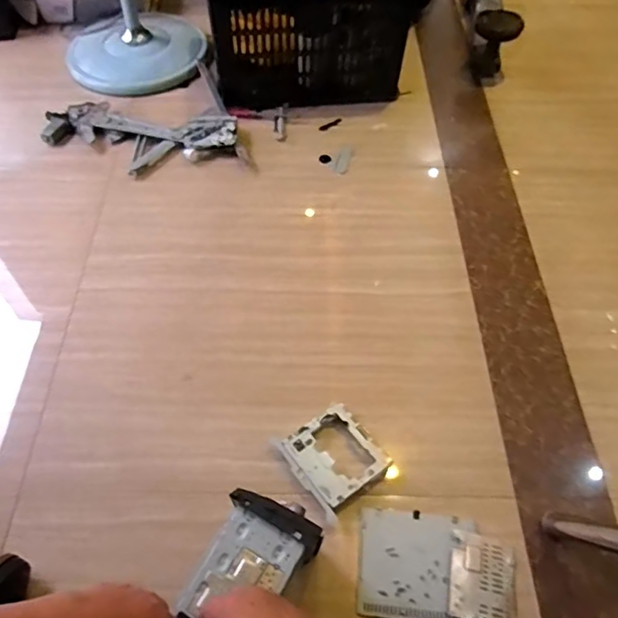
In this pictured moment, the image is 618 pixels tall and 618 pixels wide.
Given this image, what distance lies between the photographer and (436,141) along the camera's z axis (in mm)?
1440

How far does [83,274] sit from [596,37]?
1680mm

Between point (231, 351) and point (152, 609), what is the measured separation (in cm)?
57.6

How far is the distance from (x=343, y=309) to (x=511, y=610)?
1.927 ft

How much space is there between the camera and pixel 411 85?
1591 millimetres

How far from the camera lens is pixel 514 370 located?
1020 millimetres

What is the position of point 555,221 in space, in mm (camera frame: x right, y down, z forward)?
(559, -196, 1274)

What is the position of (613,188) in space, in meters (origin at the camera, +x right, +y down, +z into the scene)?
(0.717, -0.282, 1.333)

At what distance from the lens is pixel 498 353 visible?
40.98 inches

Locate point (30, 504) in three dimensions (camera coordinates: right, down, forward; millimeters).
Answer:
(-450, 315, 842)

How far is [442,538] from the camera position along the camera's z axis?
32.70 inches

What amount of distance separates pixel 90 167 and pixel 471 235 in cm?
93.1

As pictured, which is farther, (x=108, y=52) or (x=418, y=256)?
(x=108, y=52)

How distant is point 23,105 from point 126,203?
0.630m

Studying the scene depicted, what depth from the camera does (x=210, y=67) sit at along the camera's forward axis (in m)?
1.625

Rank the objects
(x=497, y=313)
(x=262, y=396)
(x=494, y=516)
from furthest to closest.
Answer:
(x=497, y=313), (x=262, y=396), (x=494, y=516)

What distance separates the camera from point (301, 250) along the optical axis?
3.978 feet

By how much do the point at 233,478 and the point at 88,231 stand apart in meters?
0.673

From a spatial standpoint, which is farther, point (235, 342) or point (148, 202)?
point (148, 202)

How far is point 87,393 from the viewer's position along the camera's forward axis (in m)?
0.962

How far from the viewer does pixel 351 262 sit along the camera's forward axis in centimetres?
118.9

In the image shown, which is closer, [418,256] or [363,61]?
[418,256]

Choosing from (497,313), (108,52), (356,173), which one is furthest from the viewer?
(108,52)
